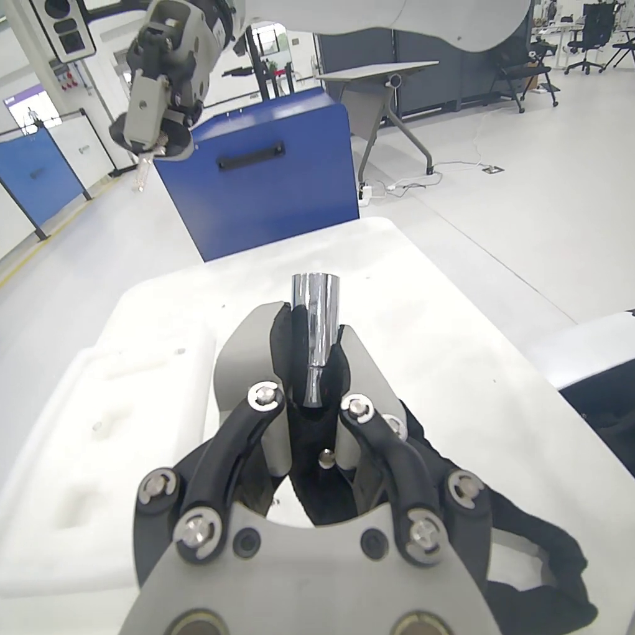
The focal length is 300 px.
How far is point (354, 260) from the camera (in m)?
0.539
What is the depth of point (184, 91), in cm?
21.8
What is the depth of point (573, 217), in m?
1.561
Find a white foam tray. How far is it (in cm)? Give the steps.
Pixel: (125, 411)
Edges: (43, 594), (158, 342)
Size in pixels = √((158 - 43)² + (594 - 342)²) = 277 px
True size ≈ 28.7 cm
Depth = focal length · true size / size in pixels = 300 · 28.7 / 277 = 31.1 cm
